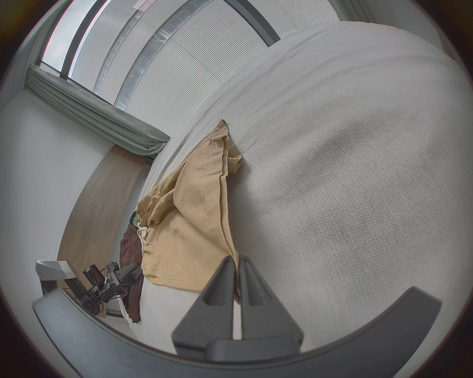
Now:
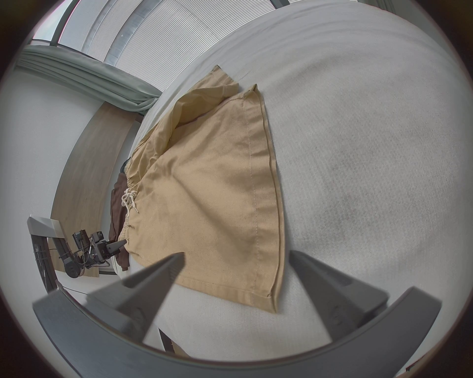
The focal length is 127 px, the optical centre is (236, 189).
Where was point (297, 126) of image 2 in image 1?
[317, 238]
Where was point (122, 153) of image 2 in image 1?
[132, 196]
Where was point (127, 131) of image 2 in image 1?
[137, 174]
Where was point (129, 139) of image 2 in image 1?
[139, 182]
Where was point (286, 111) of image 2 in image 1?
[304, 213]
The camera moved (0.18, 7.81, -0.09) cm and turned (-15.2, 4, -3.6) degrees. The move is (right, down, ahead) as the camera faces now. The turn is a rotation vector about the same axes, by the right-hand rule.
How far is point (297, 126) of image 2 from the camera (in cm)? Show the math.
Same point in image 1: (317, 238)
Lens distortion: too large to triangulate
Estimated depth ≈ 10.5 cm
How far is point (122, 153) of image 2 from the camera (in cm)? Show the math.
Same point in image 1: (132, 196)
Lens distortion: too large to triangulate
Estimated depth ≈ 83.9 cm
